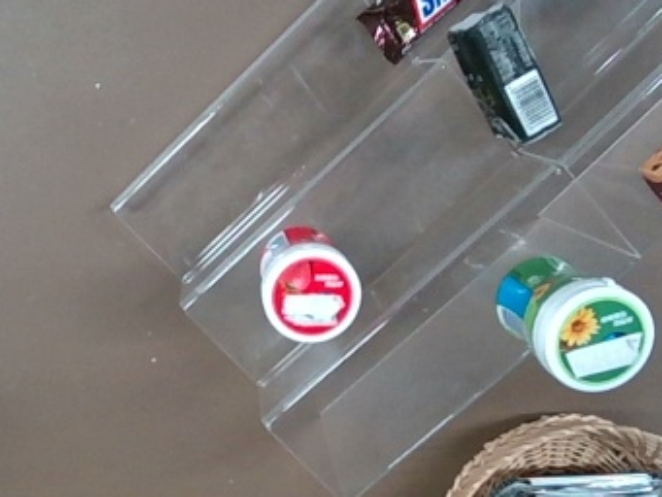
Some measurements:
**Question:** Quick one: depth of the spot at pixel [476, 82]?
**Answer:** Approx. 46 cm

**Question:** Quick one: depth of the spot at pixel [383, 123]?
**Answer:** Approx. 56 cm

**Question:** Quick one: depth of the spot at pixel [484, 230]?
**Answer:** Approx. 56 cm

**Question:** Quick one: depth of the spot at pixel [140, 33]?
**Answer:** Approx. 53 cm

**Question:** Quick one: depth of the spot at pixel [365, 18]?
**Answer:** Approx. 50 cm

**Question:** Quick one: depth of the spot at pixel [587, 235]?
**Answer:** Approx. 56 cm

